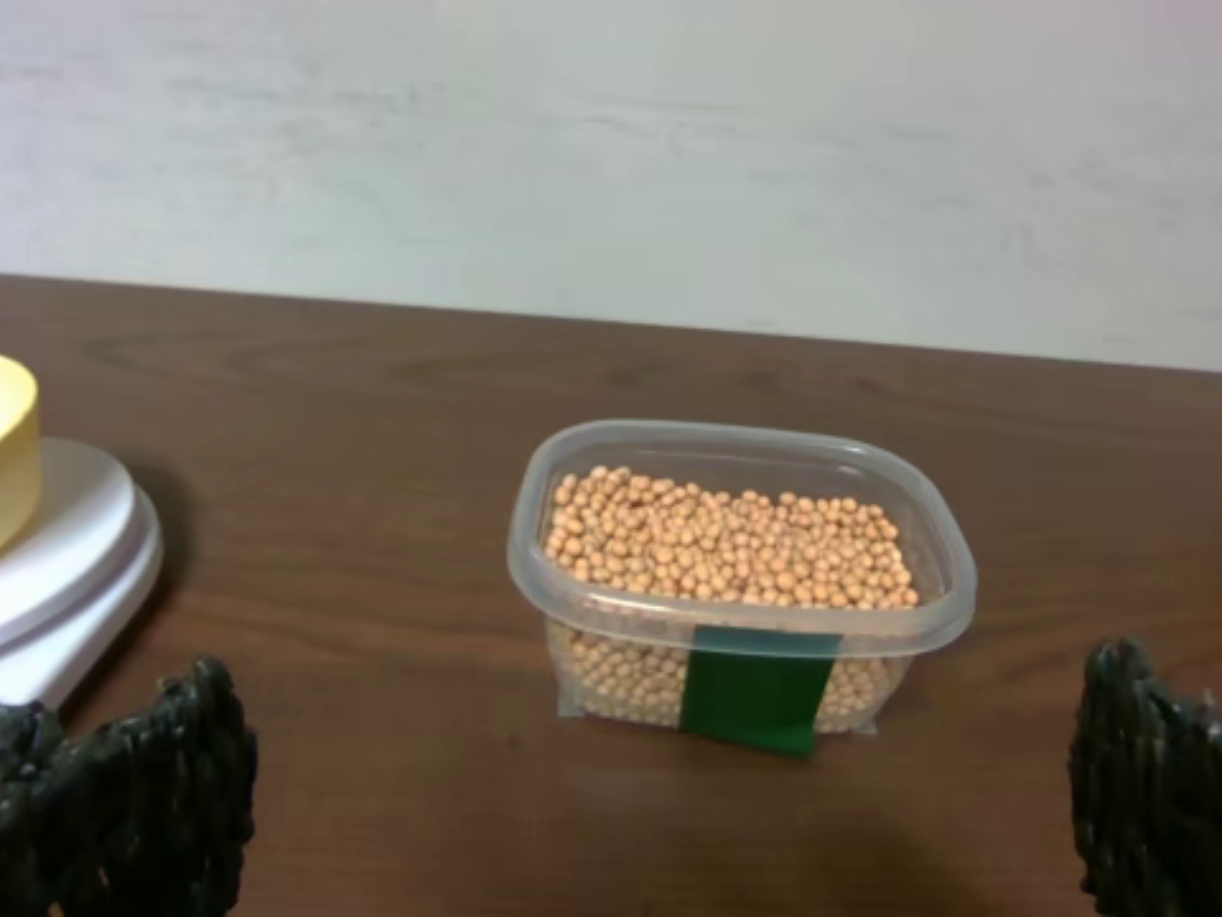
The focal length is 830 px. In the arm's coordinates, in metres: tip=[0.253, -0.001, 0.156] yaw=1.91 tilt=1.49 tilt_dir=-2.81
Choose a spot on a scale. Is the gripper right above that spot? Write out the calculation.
Scale: at (1, 638)
Where the gripper would land: below the picture
Error right in the picture ≈ -0.203 m
Error up in the picture ≈ 0.135 m
Picture right, in the arm's axes = (cos(yaw), sin(yaw)) = (cos(1.91), sin(1.91)) = (-0.333, 0.943)
Picture up, in the arm's axes = (-sin(yaw), cos(yaw)) = (-0.943, -0.333)
Move = error right × picture right + error up × picture up = -0.203 × (-0.333, 0.943) + 0.135 × (-0.943, -0.333) = (-0.060, -0.236) m
Goal = tip + move = (0.253, -0.001) + (-0.060, -0.236) = (0.193, -0.237) m
Distance to move = √((-0.060)² + (-0.236)²) = 0.244 m
Lined up (within 0.02 m)? 0.244 ≥ 0.02, so no
